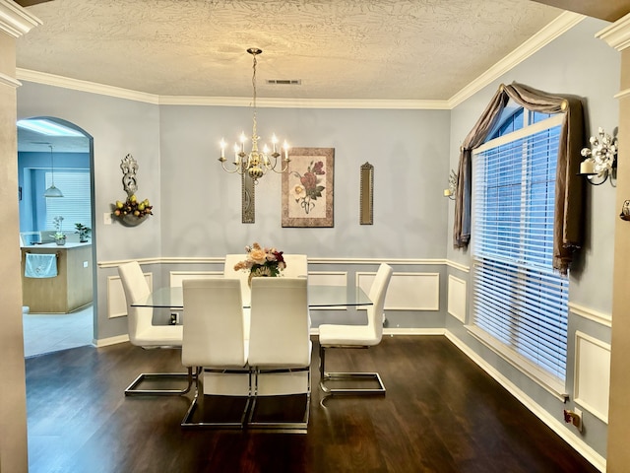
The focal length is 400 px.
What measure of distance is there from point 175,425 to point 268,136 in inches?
125

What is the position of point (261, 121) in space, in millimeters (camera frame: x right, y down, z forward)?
(-627, -1341, 4656)

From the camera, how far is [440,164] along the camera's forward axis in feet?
15.4

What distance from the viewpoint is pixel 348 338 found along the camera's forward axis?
10.3 feet

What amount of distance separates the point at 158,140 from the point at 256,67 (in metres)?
1.68

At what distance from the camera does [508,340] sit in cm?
334

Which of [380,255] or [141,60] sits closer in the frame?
[141,60]

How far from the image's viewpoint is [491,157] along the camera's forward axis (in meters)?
3.72

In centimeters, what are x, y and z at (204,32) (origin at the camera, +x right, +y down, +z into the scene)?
(-80, -147, 286)

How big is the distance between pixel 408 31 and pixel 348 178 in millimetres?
2048

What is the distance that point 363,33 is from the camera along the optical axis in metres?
2.88

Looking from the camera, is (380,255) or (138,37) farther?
(380,255)

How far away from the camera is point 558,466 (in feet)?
7.45

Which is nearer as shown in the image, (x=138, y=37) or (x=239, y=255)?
(x=138, y=37)

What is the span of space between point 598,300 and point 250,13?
9.03ft

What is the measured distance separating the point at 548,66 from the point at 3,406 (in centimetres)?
363

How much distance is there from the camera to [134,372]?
357cm

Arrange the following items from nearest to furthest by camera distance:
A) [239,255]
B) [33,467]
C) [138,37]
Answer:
[33,467] < [138,37] < [239,255]

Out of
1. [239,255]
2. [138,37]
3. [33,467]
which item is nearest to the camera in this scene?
[33,467]

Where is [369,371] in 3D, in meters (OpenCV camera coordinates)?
(0.50, 1.23, 3.62)

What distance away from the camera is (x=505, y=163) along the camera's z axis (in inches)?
136

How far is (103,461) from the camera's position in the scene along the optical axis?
2.30 m

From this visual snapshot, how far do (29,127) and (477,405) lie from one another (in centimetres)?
667
